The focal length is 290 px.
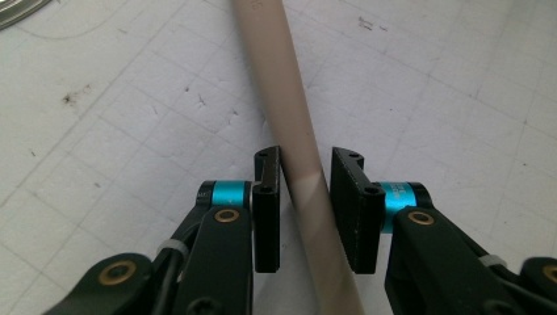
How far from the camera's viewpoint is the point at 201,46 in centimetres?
13.8

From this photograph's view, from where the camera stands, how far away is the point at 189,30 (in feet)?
0.46

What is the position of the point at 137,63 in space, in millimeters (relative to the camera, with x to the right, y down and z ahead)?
(-66, -44, 134)

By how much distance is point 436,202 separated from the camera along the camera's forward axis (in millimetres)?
118

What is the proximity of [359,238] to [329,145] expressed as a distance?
58 millimetres

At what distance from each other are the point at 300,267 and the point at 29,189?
0.11 m

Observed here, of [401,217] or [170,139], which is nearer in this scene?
[401,217]

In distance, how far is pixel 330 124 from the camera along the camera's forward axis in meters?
0.13

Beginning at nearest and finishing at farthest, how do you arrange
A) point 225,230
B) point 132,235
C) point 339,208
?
point 225,230 < point 339,208 < point 132,235

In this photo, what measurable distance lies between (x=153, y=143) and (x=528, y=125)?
0.558 ft

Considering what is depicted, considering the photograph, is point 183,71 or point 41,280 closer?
point 41,280

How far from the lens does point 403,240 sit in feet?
0.20

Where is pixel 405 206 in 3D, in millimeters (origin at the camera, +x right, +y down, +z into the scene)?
(31, 12, 70)

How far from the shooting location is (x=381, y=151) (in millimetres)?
124

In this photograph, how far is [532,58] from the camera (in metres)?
0.14

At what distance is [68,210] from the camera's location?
0.11m

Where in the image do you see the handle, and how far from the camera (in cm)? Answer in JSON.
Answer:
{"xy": [276, 79], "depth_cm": 9.7}

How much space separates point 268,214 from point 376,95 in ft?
0.29
